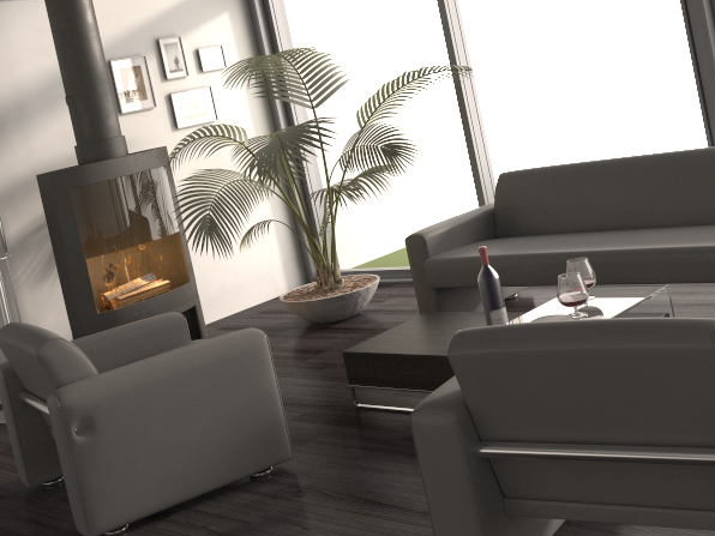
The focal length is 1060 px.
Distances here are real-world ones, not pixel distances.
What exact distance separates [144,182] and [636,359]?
4.00m

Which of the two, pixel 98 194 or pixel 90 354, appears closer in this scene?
pixel 90 354

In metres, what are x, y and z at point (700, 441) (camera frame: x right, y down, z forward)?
(0.75, 0.38, 2.45)

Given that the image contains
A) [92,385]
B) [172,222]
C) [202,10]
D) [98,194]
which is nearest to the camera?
[92,385]

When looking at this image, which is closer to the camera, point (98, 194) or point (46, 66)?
point (98, 194)

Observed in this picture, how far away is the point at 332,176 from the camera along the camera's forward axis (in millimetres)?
8046

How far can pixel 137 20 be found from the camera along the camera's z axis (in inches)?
266

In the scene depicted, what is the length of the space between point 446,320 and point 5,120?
2971 mm

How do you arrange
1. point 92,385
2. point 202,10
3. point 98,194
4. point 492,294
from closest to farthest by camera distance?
point 92,385
point 492,294
point 98,194
point 202,10

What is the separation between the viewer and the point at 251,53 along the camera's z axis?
24.5 feet

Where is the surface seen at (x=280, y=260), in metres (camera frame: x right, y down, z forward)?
(-0.56, -0.05, 7.63)

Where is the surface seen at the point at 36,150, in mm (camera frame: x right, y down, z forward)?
(-1922, -697, 6220)

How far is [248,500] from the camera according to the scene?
3848 millimetres

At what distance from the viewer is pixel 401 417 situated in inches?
174

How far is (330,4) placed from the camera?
809 centimetres

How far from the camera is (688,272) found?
14.9ft

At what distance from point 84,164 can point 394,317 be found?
1.97 meters

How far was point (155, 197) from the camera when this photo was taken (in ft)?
19.6

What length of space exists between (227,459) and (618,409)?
5.96 ft

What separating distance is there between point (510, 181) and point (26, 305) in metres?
2.87

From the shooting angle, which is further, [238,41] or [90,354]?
[238,41]

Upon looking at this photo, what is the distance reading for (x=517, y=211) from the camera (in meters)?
5.82

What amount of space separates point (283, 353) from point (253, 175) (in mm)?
1946
